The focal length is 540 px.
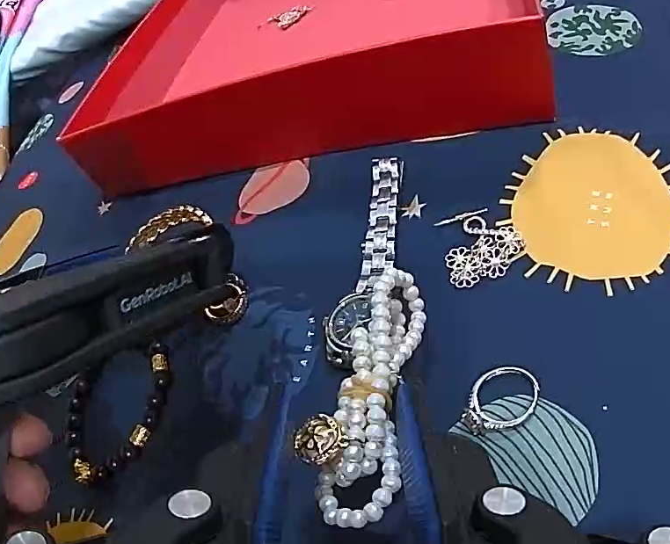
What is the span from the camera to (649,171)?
0.175 metres

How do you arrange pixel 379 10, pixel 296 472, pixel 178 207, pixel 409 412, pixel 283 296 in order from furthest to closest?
1. pixel 379 10
2. pixel 178 207
3. pixel 283 296
4. pixel 296 472
5. pixel 409 412

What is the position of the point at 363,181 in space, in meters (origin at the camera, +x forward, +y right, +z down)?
(0.227, 0.012, -0.038)

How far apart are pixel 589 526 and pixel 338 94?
17.8 cm

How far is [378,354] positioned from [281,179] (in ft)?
0.429

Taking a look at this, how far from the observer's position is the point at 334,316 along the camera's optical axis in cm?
19.0

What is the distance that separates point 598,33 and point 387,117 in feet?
0.399

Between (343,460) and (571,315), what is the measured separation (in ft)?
0.292

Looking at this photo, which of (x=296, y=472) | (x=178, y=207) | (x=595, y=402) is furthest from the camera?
(x=178, y=207)

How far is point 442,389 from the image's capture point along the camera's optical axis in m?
0.165

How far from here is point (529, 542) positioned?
0.218 ft

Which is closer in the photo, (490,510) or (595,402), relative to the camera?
(490,510)

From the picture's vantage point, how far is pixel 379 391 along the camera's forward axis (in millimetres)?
129

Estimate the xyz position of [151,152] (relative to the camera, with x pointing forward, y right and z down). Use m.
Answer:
(0.256, -0.091, -0.059)

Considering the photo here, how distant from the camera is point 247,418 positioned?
185mm

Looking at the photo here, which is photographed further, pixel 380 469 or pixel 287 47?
pixel 287 47

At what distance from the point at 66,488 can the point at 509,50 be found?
0.800 feet

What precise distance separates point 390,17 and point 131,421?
26.0 cm

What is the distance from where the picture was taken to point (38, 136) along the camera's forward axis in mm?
420

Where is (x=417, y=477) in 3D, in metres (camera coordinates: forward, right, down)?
(0.091, 0.014, 0.037)

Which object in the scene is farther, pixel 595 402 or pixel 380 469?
pixel 595 402

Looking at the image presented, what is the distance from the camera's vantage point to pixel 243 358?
20.0 cm

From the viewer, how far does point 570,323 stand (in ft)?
0.525
